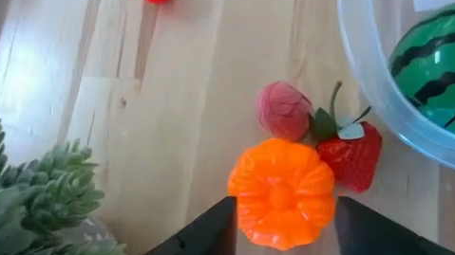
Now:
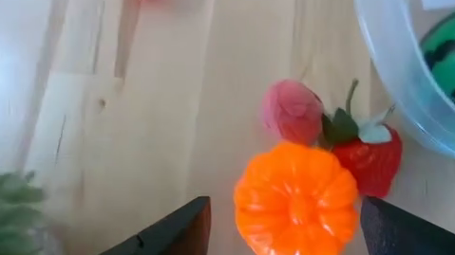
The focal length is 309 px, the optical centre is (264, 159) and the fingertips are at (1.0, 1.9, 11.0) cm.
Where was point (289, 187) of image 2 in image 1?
[269, 177]
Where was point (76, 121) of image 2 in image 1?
[102, 120]
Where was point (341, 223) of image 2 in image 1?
[314, 209]
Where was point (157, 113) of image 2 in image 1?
[169, 111]
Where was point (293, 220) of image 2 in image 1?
[273, 205]
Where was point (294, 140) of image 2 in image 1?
[282, 136]
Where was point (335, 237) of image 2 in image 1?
[309, 221]
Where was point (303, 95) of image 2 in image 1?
[290, 95]
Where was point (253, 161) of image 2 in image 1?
[243, 154]
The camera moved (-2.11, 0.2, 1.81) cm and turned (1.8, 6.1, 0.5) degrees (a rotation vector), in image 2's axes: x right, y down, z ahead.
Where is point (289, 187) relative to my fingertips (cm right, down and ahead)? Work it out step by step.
In image 1: (269, 177)
Lens distortion: small
Corrected for the turn = (269, 177) rotated by (-1.8, -6.1, -0.5) degrees = (236, 187)
Disparity in x = 236 - 289 = -53 px
Pixels from centre = 236 - 264 = -28 px
Depth = (focal length × move right - pixels from centre × move ahead) / disparity = (309 × (-2.11) - (-28) × 1.81) / (-53) = (-651.99 - (-50.68)) / (-53) = -601.31 / (-53) = 11.3 cm
Right of the camera = (x - centre x) × depth / focal length = (289 - 264) × 11.3 / 309 = 0.9 cm
Down from the camera = (y - centre y) × depth / focal length = (187 - 159) × 11.3 / 309 = 1.0 cm
From the fingertips = (right, down, depth) - fingertips = (0.9, 1.0, 11.3) - (1.0, 1.9, 11.0) = (-0.1, -0.9, 0.3) cm
Between the fingers? maybe
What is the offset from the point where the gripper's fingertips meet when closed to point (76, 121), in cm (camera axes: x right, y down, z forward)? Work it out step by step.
In image 1: (102, 120)
Lens distortion: small
Corrected for the turn = (102, 120) rotated by (-1.8, -6.1, -0.5) degrees = (58, 129)
Disparity in x = 58 - 76 = -18 px
Pixels from centre = 58 - 264 = -206 px
Depth = (focal length × move right - pixels from centre × move ahead) / disparity = (309 × (-2.11) - (-206) × 1.81) / (-18) = (-651.99 - (-372.86)) / (-18) = -279.13 / (-18) = 15.5 cm
Right of the camera ≈ -9.6 cm
Down from the camera ≈ -1.9 cm
From the fingertips = (right, down, depth) - fingertips = (-9.6, -1.9, 15.5) - (1.0, 1.9, 11.0) = (-10.6, -3.8, 4.5) cm
Between the fingers? no
